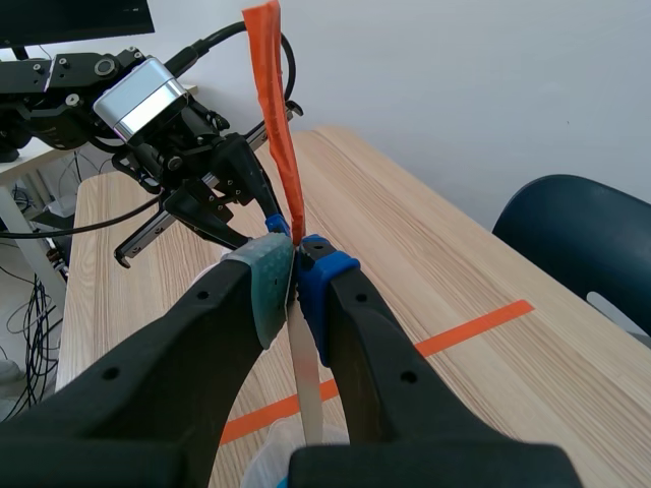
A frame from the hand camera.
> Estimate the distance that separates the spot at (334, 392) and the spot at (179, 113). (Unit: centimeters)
29.5 centimeters
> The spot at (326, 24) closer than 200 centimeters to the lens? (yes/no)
yes
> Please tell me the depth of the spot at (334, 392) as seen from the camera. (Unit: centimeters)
40.1 centimeters
